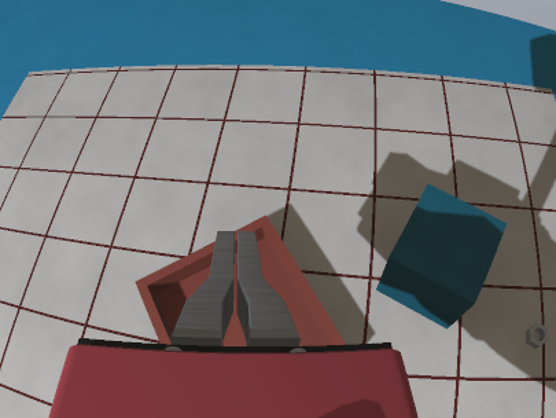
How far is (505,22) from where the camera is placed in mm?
375

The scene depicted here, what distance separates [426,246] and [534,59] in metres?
0.26

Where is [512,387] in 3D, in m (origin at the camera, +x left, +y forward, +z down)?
(-0.141, 0.224, 0.105)

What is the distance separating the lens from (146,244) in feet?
0.95

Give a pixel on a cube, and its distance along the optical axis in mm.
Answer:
(441, 257), 216 mm

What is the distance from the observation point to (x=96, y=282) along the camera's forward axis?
0.910ft

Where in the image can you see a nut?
[541,333]

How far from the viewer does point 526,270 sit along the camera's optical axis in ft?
0.85

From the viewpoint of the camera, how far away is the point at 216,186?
0.31 metres

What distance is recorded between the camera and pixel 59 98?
0.37 m

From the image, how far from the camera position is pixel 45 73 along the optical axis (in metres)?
0.39

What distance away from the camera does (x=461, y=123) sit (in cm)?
31.8

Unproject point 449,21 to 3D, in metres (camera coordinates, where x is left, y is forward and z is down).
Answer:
(-0.170, 0.379, -0.176)
